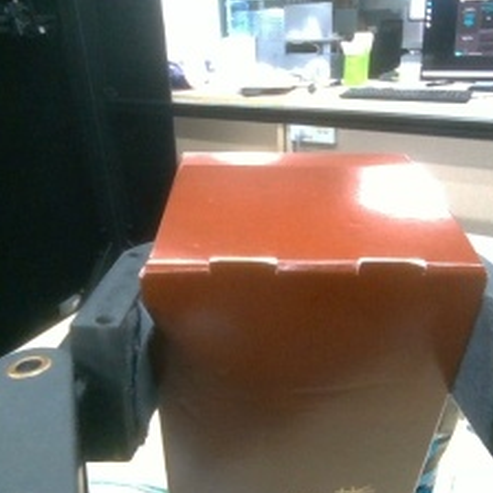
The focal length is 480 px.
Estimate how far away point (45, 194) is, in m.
1.498
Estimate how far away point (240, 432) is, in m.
0.091
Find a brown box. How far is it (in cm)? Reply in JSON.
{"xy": [315, 276], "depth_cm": 7.4}
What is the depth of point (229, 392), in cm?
8.6
